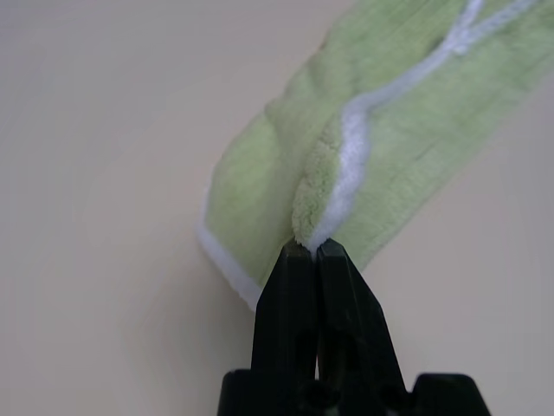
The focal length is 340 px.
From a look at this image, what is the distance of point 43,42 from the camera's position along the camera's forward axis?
0.34 m

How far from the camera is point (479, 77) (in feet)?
0.72

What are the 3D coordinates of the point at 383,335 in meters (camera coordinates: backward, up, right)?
(-0.076, -0.027, 0.023)

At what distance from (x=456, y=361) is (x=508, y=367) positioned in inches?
1.13

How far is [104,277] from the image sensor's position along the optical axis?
0.24 meters

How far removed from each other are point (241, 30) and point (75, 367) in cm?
30.3

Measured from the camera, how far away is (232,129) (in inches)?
10.78

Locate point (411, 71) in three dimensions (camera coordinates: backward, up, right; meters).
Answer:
(-0.219, 0.092, 0.086)

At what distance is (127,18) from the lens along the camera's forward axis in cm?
34.0

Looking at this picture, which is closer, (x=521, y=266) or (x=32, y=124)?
(x=521, y=266)

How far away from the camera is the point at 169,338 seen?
0.733ft

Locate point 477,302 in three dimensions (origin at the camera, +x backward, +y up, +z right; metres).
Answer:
(-0.213, -0.056, 0.125)

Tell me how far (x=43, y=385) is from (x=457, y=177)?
0.986ft

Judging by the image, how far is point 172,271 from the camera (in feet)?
0.78

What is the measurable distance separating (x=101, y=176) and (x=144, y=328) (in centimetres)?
12.8

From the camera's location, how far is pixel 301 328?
7.6 centimetres

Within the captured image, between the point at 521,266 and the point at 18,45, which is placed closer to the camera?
the point at 521,266

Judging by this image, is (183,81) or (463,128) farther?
(183,81)

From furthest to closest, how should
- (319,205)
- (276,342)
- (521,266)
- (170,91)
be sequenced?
(170,91) → (521,266) → (319,205) → (276,342)

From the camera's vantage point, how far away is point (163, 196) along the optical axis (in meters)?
0.26

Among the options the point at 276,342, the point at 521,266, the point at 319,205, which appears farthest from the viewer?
the point at 521,266

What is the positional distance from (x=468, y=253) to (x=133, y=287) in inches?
9.01

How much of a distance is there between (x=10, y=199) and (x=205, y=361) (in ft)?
0.70
